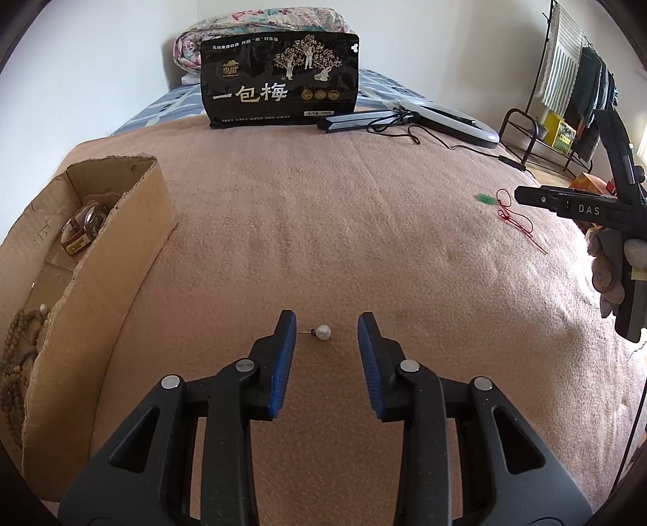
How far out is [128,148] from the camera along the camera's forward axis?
0.962 feet

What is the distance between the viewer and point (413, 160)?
304 millimetres

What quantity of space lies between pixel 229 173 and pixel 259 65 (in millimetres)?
189

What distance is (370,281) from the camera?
0.546 feet

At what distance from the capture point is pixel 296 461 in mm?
90

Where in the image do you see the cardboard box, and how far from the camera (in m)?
(117, 259), 0.113 m

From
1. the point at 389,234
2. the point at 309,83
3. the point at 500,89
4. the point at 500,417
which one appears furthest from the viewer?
the point at 500,89

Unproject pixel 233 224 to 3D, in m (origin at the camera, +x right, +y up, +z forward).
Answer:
(-0.074, 0.025, 0.192)

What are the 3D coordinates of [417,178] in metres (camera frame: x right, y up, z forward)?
(0.109, 0.090, 0.269)

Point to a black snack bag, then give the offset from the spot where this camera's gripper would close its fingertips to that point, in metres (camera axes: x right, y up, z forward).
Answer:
(279, 81), offset (-0.065, 0.288, 0.166)

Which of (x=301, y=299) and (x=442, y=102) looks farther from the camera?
(x=442, y=102)

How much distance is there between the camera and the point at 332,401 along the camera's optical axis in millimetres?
113

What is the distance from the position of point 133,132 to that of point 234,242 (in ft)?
1.31

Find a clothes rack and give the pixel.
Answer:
(566, 89)

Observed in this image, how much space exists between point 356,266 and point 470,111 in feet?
6.78

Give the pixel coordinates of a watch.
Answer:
(87, 227)

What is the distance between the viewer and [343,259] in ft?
0.58

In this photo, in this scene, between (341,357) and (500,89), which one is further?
(500,89)

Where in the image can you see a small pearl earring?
(322,333)

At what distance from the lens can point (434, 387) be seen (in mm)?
63

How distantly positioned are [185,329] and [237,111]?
32.6 cm

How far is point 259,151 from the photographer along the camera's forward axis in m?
0.28

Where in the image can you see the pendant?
[487,199]
